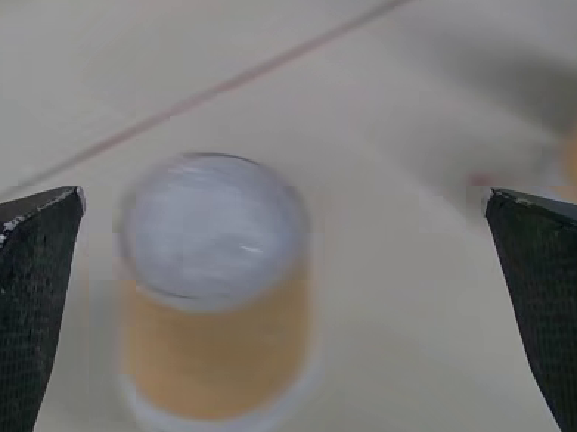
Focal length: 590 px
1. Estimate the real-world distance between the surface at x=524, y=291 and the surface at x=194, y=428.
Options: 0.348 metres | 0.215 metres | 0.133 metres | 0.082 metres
0.133 metres
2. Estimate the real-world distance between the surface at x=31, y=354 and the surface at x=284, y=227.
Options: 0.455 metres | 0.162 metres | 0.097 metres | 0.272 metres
0.097 metres
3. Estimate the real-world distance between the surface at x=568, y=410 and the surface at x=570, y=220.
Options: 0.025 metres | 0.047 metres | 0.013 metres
0.025 metres
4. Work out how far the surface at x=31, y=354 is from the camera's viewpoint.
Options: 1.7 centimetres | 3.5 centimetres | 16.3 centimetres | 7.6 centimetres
7.6 centimetres
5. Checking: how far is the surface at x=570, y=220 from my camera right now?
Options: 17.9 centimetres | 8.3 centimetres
8.3 centimetres
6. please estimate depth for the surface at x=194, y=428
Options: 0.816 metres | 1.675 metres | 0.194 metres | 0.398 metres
0.194 metres
